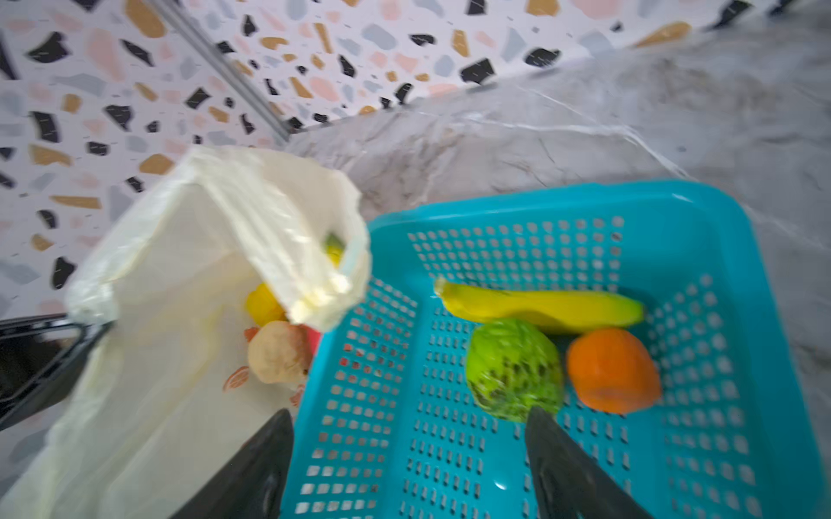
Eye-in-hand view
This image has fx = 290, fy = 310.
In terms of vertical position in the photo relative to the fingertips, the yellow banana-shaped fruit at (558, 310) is further up.
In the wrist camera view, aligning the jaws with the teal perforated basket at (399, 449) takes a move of 1 cm left and 19 cm down.
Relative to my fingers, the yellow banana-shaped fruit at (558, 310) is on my right.
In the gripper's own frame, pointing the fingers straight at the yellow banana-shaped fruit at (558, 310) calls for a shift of 12 cm right and 5 cm down.
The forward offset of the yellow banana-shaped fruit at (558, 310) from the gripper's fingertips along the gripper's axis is 13 cm.
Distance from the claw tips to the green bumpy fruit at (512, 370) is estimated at 13 cm.
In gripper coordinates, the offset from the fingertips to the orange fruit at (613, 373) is 13 cm right, 6 cm down and 7 cm forward.
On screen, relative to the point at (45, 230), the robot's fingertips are lower.
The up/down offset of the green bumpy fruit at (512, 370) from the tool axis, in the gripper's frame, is 7 cm down.
